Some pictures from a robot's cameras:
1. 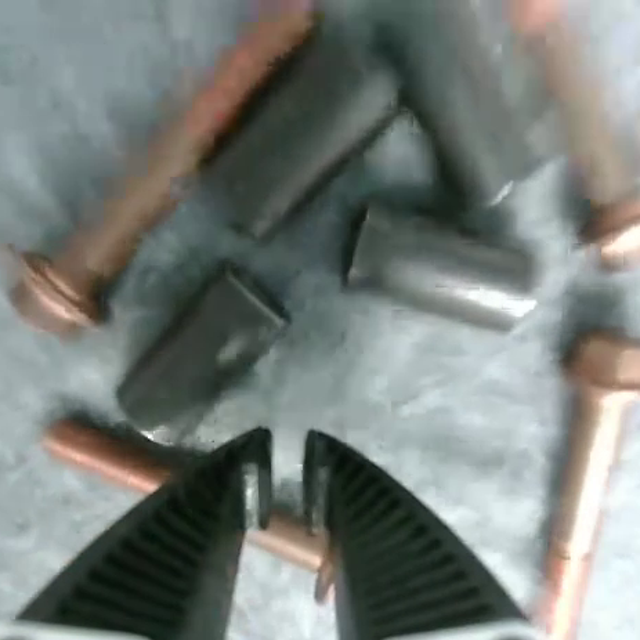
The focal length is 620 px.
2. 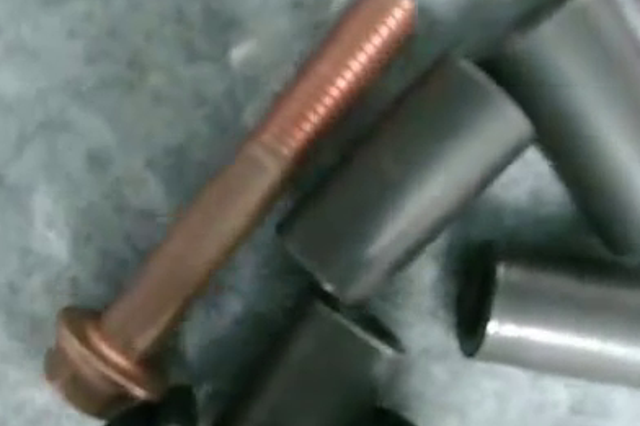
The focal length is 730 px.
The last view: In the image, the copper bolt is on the left.
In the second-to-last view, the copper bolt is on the right.
